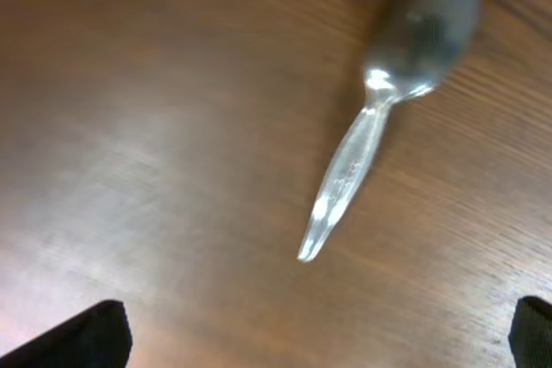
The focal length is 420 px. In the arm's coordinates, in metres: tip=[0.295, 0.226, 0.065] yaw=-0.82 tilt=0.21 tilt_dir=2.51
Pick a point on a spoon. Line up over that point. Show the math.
Spoon: pixel (422, 38)
Going straight down, the gripper lands at: (359, 182)
Error right in the image ≈ 0.017 m
Error up in the image ≈ 0.052 m
Image right, in the arm's axes = (cos(yaw), sin(yaw)) = (cos(-0.82), sin(-0.82)) = (0.682, -0.731)
Image up, in the arm's axes = (-sin(yaw), cos(yaw)) = (0.731, 0.682)
Move = error right * image right + error up * image up = 0.017 * (0.682, -0.731) + 0.052 * (0.731, 0.682) = (0.050, 0.023) m
Goal = tip + move = (0.295, 0.226) + (0.050, 0.023) = (0.345, 0.249) m
Length of the move = sqrt(0.050^2 + 0.023^2) = 0.055 m
Lined up before moving (within 0.02 m)? 0.055 >= 0.02, so no
